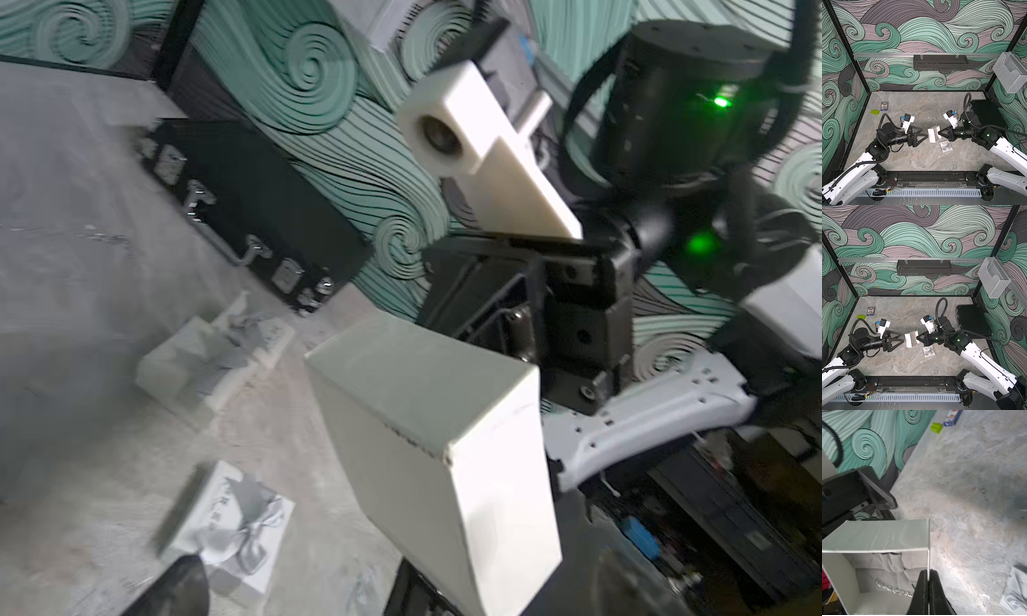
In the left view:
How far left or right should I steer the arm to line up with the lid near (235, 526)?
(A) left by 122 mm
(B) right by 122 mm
A
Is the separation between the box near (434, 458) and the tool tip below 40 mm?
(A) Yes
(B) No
A
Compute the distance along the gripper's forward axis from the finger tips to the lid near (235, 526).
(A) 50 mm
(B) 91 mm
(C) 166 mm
C
